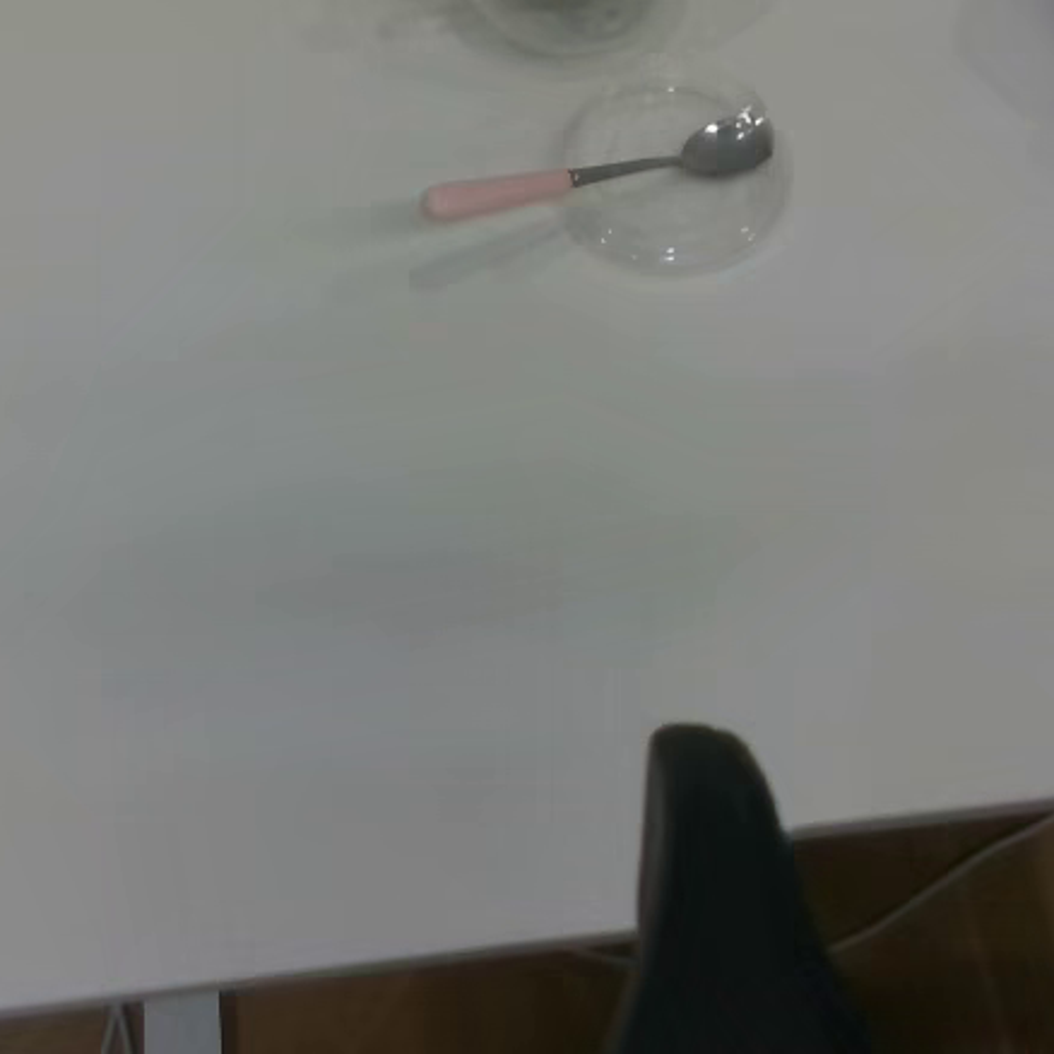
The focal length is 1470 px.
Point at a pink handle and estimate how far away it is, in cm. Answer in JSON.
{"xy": [470, 198], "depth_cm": 55.0}
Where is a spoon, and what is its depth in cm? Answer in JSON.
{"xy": [732, 145], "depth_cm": 56.0}
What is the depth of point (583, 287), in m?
0.54
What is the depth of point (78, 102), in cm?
58.4
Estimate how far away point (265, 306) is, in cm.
54.0
